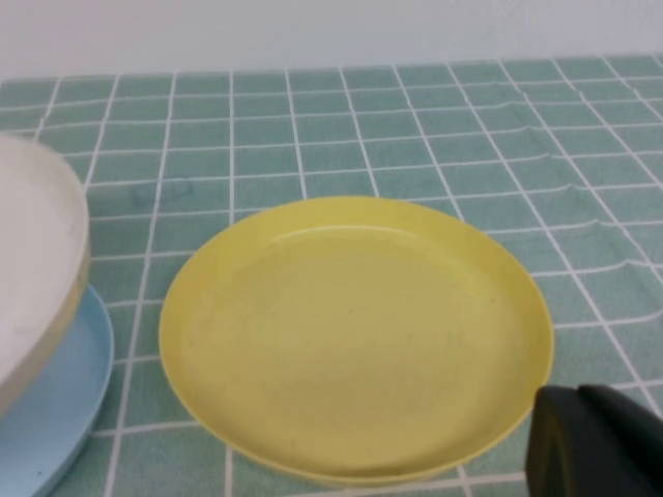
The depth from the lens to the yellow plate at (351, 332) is 0.320 m.
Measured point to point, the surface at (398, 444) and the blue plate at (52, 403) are 0.158 m apart.
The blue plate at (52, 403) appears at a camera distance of 0.289 m.
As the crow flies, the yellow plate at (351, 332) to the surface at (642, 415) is 0.224 m.
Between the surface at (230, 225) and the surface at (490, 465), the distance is 0.201 m.
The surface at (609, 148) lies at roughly 0.453 m from the camera.
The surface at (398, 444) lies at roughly 0.273 m from the camera.
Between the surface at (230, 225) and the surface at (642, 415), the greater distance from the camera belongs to the surface at (230, 225).
